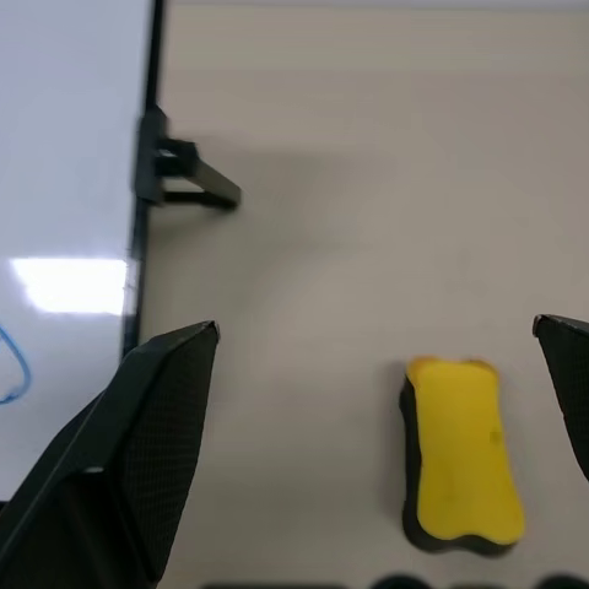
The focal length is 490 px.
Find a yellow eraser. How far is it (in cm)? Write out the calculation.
Position in the image: (464, 448)
Endpoints: (459, 361), (463, 549)
Size in pixels = √((463 − 459)² + (549 − 361)²) = 188 px
Physical size ≈ 7.8 cm
Distance from the camera = focal length × physical size / size in pixels = 490 × 7.8 / 188 = 20.3 cm
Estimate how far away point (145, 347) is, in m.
0.080
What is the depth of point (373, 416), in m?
0.221
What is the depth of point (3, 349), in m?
0.181
